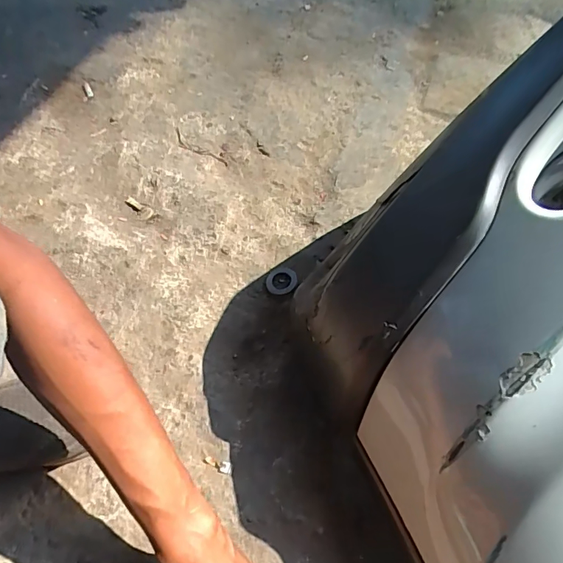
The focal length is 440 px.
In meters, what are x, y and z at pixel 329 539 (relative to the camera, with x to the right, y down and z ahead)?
(0.052, 0.280, 0.481)

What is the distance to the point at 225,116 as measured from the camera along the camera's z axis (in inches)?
31.34

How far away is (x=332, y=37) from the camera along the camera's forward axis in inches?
36.68

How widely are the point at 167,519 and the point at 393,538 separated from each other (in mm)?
269

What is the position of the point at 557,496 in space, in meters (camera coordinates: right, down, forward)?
(0.202, 0.157, 0.324)

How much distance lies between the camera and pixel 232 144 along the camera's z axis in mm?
764

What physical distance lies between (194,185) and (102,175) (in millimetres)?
154

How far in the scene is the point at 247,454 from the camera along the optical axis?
51.0 centimetres

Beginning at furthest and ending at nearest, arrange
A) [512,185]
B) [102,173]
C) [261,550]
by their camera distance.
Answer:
1. [102,173]
2. [261,550]
3. [512,185]

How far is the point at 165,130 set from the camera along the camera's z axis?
2.524 feet

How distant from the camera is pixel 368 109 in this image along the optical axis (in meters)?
0.797

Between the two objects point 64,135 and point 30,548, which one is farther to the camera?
point 64,135

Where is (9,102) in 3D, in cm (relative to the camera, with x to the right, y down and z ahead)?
(-48.9, -32.2, 79.9)

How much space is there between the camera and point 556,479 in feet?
1.056

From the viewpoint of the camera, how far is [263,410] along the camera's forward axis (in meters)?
0.535

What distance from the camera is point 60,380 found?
32.5cm

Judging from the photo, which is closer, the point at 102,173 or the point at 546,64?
the point at 546,64

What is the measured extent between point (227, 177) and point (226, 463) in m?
0.443

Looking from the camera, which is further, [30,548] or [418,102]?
[418,102]

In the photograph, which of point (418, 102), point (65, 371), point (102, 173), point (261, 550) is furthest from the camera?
point (418, 102)

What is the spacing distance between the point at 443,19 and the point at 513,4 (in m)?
0.177

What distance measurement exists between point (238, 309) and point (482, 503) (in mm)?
371

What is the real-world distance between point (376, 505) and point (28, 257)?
0.436 meters
